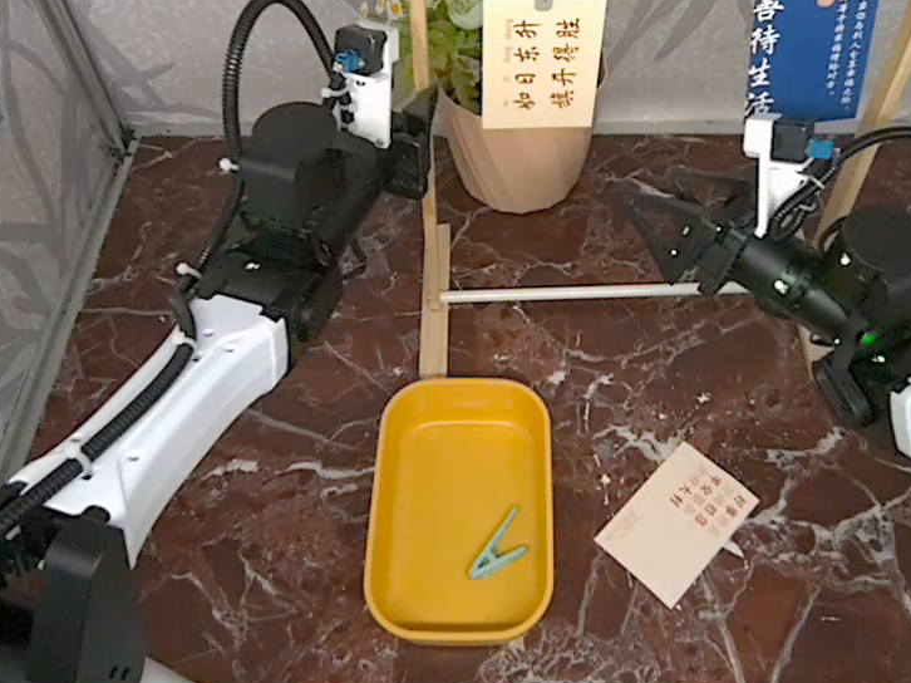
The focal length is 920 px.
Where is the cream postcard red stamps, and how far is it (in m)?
(688, 510), 0.898 m
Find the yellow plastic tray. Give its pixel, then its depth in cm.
(449, 462), 92.1 cm
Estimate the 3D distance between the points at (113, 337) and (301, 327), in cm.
52.1
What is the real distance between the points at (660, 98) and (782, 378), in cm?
41.5
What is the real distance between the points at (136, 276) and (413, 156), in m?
0.532
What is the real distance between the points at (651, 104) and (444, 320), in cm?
42.8
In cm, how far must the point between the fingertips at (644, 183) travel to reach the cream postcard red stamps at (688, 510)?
34.4
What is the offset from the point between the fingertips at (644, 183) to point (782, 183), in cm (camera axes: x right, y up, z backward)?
9.4, -0.2, 7.2
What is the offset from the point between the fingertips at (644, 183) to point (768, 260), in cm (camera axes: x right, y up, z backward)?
8.7, -6.1, 6.1
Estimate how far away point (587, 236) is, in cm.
112.1
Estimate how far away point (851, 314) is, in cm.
66.9
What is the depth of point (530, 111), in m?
0.815
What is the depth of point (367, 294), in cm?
106.7
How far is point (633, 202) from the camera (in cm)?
73.2
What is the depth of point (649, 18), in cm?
114.4
